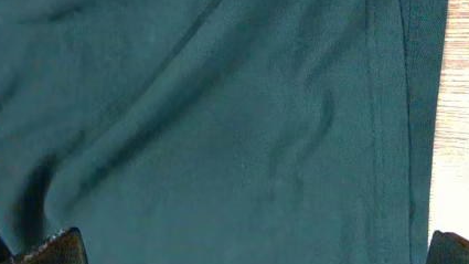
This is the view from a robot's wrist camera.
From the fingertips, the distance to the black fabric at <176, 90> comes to 6.5 in.
